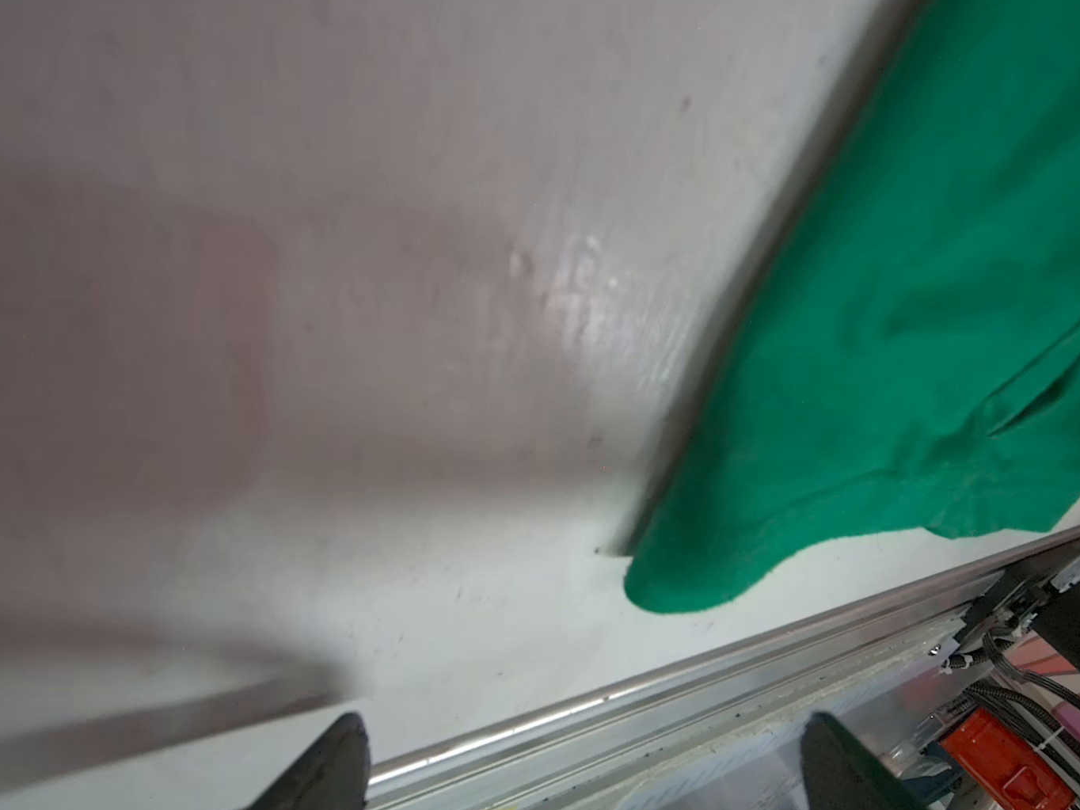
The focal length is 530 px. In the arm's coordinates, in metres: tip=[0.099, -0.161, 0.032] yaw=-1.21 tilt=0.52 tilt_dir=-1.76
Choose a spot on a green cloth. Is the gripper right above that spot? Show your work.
Green cloth: pixel (1079, 188)
Spot straight below the gripper: (520, 616)
Error right in the image ≈ 0.100 m
Error up in the image ≈ 0.072 m
Image right, in the arm's axes = (cos(yaw), sin(yaw)) = (cos(-1.21), sin(-1.21)) = (0.353, -0.936)
Image up, in the arm's axes = (-sin(yaw), cos(yaw)) = (0.936, 0.353)
Move = error right × image right + error up × image up = 0.100 × (0.353, -0.936) + 0.072 × (0.936, 0.353) = (0.103, -0.068) m
Goal = tip + move = (0.099, -0.161) + (0.103, -0.068) = (0.202, -0.229) m
Length of the move = √(0.103² + (-0.068)²) = 0.123 m
Lined up (within 0.02 m)? 0.123 ≥ 0.02, so no
